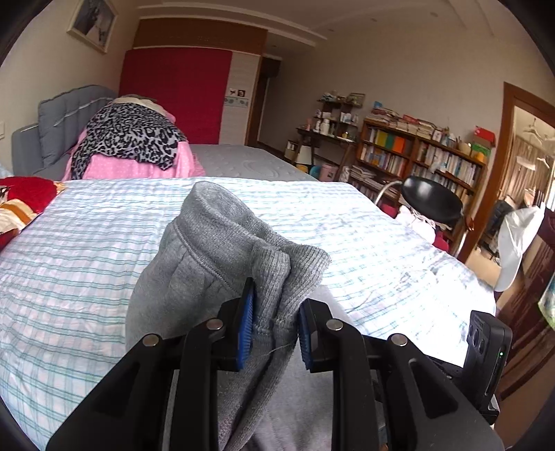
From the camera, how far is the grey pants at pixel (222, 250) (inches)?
5.1
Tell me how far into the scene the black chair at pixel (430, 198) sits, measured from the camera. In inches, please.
41.8
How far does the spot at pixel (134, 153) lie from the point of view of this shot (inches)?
33.0
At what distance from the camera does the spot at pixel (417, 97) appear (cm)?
175.2
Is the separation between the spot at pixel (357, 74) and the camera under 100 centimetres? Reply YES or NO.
NO.
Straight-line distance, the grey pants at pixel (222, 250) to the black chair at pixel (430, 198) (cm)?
136.3
